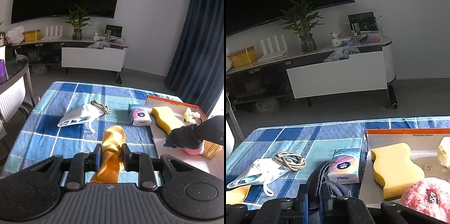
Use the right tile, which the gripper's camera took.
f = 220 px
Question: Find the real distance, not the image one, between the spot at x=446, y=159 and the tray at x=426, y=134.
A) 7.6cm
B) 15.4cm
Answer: A) 7.6cm

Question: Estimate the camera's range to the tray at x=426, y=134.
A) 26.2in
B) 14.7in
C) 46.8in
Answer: B) 14.7in

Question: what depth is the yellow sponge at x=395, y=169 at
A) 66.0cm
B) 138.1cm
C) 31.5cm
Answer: C) 31.5cm

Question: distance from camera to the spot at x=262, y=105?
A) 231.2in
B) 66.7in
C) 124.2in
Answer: B) 66.7in

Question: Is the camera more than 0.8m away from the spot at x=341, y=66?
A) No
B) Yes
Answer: B) Yes

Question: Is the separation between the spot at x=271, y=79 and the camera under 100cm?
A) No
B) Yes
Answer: A) No

